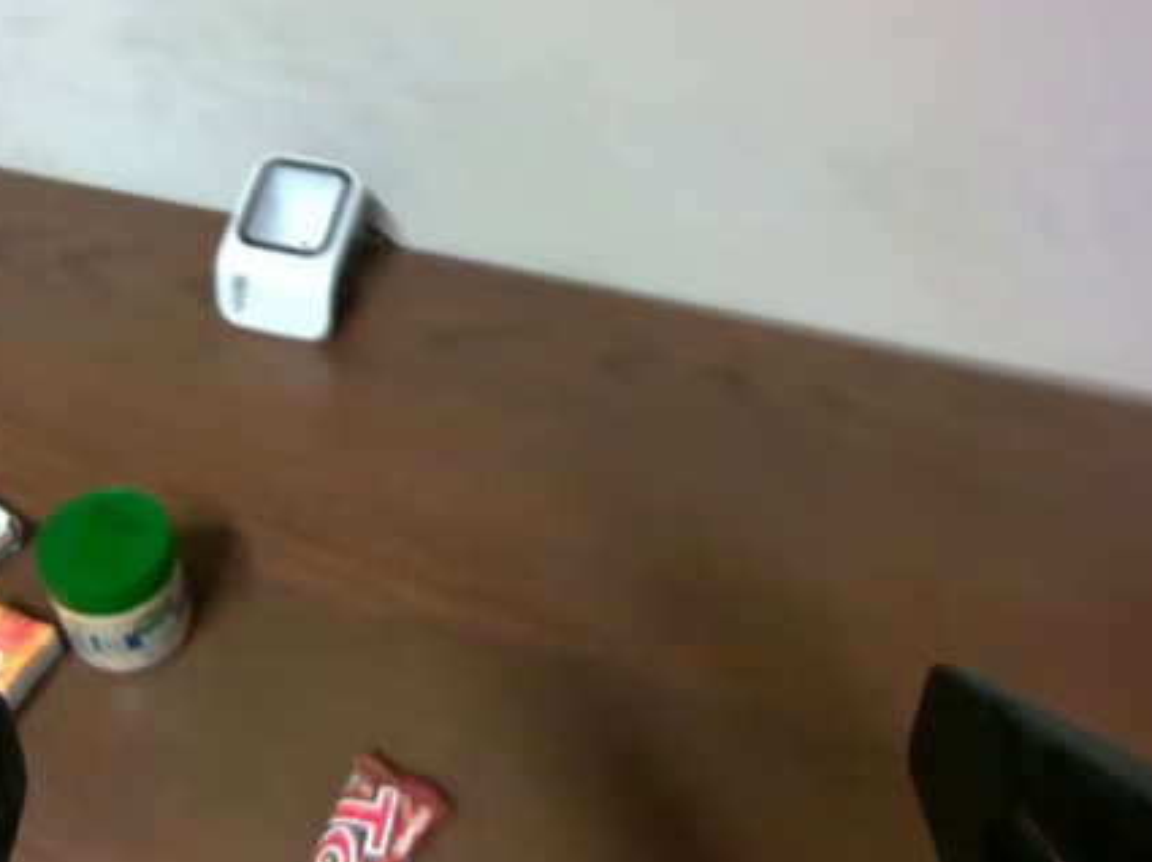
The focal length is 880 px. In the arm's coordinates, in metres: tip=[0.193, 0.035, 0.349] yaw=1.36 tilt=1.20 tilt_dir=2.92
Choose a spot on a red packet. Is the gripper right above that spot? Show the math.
Red packet: at (388, 814)
Where the gripper would land: below the image
Error right in the image ~ -0.013 m
Error up in the image ~ 0.117 m
Image right, in the arm's axes = (cos(yaw), sin(yaw)) = (cos(1.36), sin(1.36)) = (0.209, 0.978)
Image up, in the arm's axes = (-sin(yaw), cos(yaw)) = (-0.978, 0.209)
Move = error right * image right + error up * image up = -0.013 * (0.209, 0.978) + 0.117 * (-0.978, 0.209) = (-0.117, 0.012) m
Goal = tip + move = (0.193, 0.035) + (-0.117, 0.012) = (0.076, 0.047) m
Length of the move = sqrt((-0.117)**2 + 0.012**2) = 0.118 m
Lined up (within 0.02 m)? 0.118 >= 0.02, so no
